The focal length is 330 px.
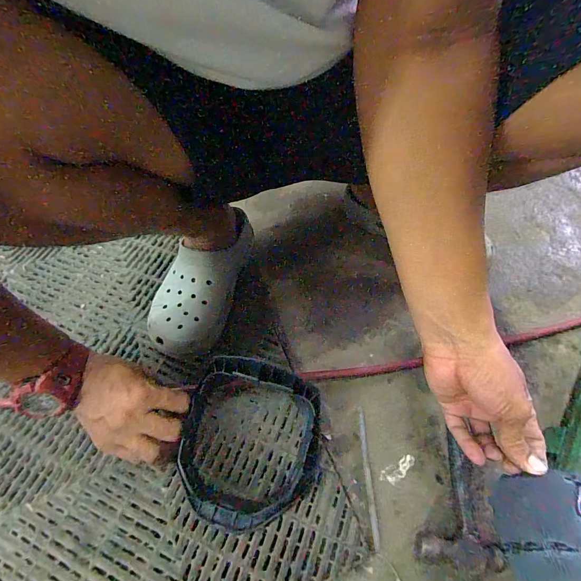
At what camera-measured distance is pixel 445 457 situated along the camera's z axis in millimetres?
416

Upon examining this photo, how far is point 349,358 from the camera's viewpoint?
0.50 meters

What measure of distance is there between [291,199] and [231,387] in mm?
398

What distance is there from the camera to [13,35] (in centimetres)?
21.6

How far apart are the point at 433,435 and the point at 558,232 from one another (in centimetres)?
47.2

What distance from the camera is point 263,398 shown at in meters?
0.45

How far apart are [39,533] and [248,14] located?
55.5cm

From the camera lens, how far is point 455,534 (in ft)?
1.20

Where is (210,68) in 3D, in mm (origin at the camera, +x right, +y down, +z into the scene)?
(-54, -150, 220)

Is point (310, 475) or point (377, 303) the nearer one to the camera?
point (310, 475)

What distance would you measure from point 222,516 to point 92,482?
171mm

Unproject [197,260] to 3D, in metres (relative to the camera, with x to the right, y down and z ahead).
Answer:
(-0.144, -0.047, 0.505)

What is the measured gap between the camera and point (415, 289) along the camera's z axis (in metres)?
0.30

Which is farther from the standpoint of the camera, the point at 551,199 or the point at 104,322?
the point at 551,199

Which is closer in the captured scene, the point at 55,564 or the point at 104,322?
the point at 55,564

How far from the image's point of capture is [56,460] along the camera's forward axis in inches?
16.61

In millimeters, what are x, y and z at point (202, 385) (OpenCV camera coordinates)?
(-121, 130, 446)

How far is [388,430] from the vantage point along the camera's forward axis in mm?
440

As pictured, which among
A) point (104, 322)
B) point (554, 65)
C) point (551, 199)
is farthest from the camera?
point (551, 199)

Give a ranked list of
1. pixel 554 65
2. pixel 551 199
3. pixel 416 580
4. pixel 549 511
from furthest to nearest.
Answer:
pixel 551 199, pixel 416 580, pixel 549 511, pixel 554 65

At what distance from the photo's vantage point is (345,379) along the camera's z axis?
480 millimetres

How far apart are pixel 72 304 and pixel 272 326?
0.34 metres

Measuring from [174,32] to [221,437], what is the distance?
0.42 m
